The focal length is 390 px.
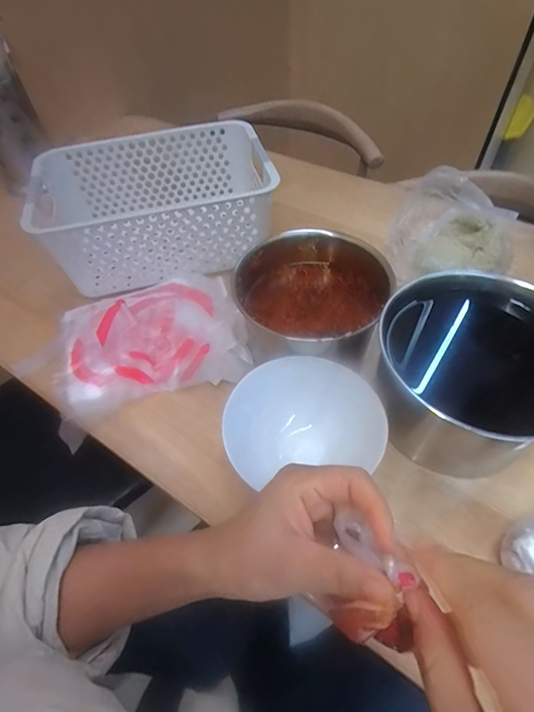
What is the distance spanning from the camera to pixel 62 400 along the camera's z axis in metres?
0.421

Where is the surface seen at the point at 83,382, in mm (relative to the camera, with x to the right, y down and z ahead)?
(-204, 30, 427)

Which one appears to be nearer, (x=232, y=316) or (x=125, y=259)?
(x=232, y=316)

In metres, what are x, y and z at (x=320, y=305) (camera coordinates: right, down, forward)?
(0.058, -0.055, 0.419)

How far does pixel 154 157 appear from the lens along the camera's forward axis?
57.9 centimetres

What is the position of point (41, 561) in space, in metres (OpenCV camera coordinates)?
(-0.153, 0.139, 0.262)

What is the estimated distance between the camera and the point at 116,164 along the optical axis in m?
0.578

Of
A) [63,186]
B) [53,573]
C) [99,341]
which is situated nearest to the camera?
[53,573]

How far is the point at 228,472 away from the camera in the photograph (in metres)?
0.377

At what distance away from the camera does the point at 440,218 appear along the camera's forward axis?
0.571 meters

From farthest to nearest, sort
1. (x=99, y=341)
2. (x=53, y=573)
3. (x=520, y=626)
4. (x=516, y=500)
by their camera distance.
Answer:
(x=99, y=341) → (x=516, y=500) → (x=53, y=573) → (x=520, y=626)

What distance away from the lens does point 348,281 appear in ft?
1.435

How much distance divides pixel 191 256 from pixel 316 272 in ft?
0.581

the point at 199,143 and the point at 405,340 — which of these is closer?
the point at 405,340

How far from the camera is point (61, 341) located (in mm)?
475

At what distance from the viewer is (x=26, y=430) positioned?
0.822 meters

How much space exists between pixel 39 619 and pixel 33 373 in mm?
281

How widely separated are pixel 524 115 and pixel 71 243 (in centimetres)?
156.0

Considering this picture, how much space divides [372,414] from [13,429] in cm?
77.4

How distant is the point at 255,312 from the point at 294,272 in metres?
0.074

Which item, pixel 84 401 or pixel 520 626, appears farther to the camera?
pixel 84 401

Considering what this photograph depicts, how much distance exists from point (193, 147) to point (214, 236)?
18.7cm

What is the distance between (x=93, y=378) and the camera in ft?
1.412
